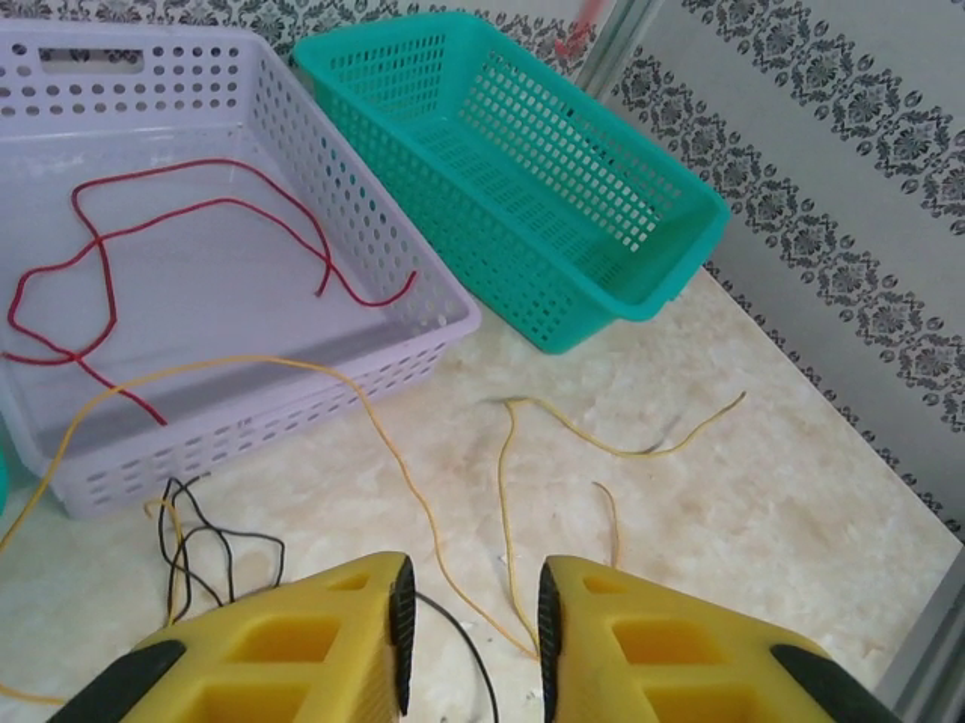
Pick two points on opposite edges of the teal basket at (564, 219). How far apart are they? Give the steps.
Real size ≈ 34.9 cm
Opposite edges: (338, 30), (665, 302)
Size in pixels = √((665 − 338)² + (302 − 30)²) = 425 px
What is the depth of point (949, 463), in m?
0.620
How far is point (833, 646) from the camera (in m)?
0.435
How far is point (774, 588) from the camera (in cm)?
44.7
